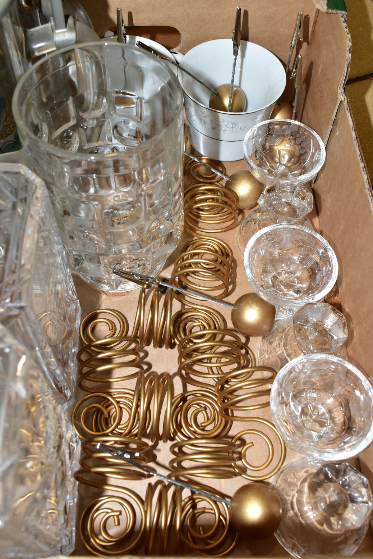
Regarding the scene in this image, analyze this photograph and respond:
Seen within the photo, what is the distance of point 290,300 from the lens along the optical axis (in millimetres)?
424

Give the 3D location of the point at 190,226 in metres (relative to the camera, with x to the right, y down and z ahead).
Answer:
(0.00, -0.05, 0.52)

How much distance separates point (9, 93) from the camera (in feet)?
1.47

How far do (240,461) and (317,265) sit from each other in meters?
0.19

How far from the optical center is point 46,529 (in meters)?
0.30

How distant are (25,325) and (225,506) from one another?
21 centimetres

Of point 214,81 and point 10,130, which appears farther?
point 214,81

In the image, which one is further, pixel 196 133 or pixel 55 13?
pixel 196 133

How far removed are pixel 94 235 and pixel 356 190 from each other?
0.78 ft

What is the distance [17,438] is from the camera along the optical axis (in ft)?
0.81

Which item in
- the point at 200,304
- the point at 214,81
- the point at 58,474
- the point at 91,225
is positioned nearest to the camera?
the point at 58,474

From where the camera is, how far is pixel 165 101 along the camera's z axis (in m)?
0.42

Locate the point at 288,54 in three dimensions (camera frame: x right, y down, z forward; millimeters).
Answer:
(121, -267, 599)

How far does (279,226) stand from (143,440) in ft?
0.73

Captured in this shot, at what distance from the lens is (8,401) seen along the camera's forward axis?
9.5 inches

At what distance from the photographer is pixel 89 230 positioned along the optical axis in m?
0.41

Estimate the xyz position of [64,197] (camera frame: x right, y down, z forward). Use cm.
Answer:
(-9, -6, 38)

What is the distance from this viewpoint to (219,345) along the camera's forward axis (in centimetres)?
42

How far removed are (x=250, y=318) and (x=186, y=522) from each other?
0.56ft

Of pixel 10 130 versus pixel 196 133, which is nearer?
pixel 10 130

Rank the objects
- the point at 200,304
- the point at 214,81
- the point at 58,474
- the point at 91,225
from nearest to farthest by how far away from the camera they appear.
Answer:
the point at 58,474
the point at 91,225
the point at 200,304
the point at 214,81

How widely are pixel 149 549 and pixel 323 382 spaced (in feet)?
0.61

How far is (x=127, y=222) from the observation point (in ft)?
1.33
